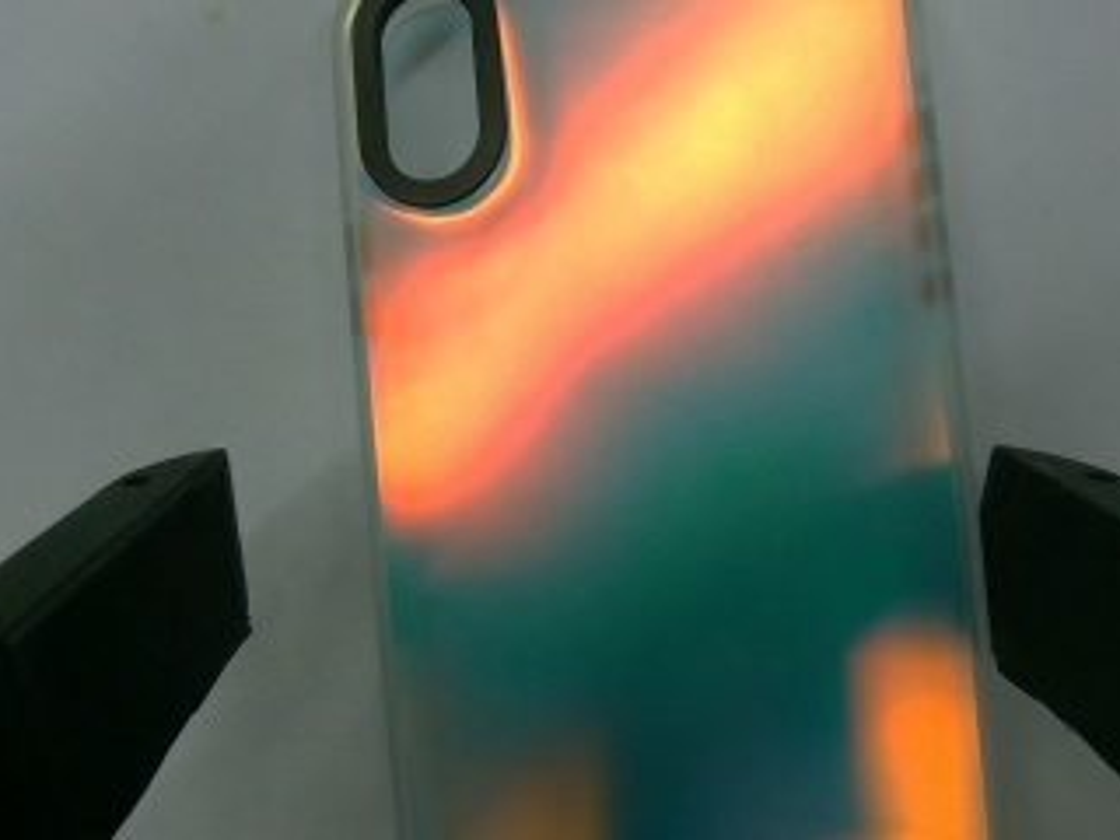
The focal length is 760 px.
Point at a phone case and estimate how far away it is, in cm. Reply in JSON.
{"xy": [666, 435], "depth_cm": 10.6}
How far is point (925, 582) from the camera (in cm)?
9.5
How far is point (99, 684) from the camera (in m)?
0.064
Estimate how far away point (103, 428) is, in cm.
11.6
